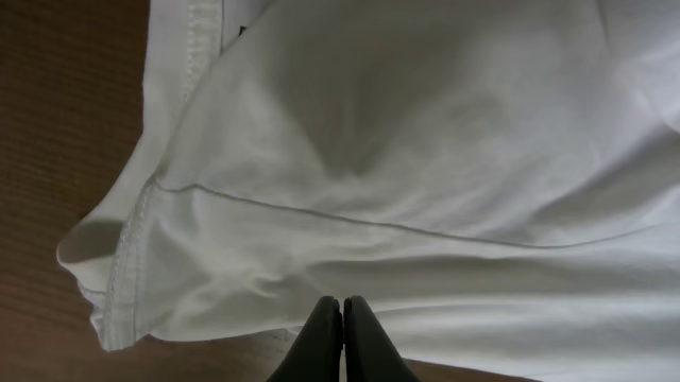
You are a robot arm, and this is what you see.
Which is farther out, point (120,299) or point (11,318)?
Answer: point (11,318)
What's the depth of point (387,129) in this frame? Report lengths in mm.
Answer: 113mm
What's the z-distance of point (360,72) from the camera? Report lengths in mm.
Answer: 107mm
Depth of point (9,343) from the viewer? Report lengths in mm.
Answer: 164mm
